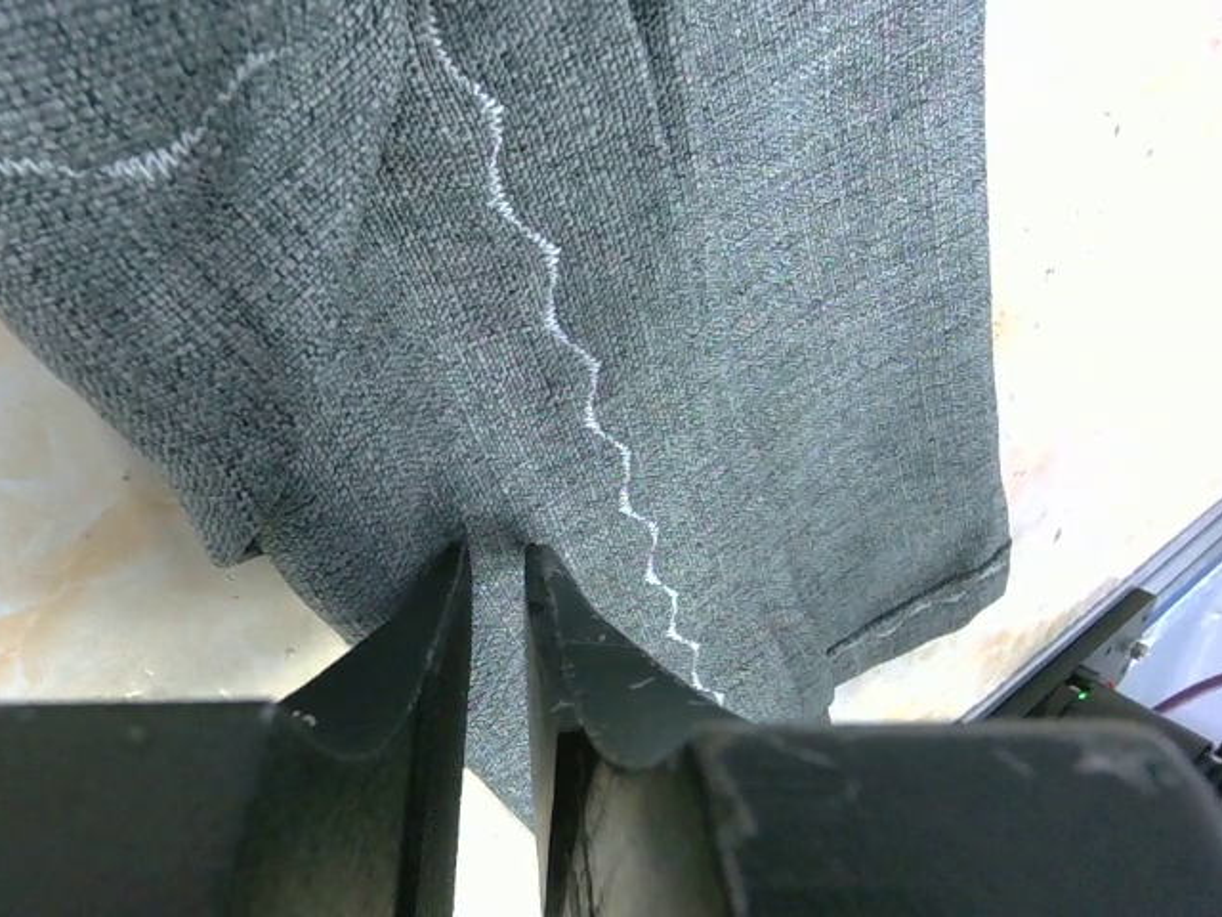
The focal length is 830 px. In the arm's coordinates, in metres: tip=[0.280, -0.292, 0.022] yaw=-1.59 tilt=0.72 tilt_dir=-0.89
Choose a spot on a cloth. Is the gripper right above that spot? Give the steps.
Cloth: pixel (503, 276)
Where the gripper would land: (482, 554)
Gap right in the picture: about 0.001 m
Gap up in the picture: about 0.052 m
Picture right, in the arm's axes = (cos(yaw), sin(yaw)) = (cos(-1.59), sin(-1.59)) = (-0.019, -1.000)
Picture up, in the arm's axes = (-sin(yaw), cos(yaw)) = (1.000, -0.019)
Move = gap right * picture right + gap up * picture up = 0.001 * (-0.019, -1.000) + 0.052 * (1.000, -0.019) = (0.052, -0.002) m
New position = tip + move = (0.280, -0.292) + (0.052, -0.002) = (0.332, -0.294) m
Length of the move = sqrt(0.052^2 + (-0.002)^2) = 0.052 m
Lined up (within 0.02 m)? 0.052 >= 0.02, so no
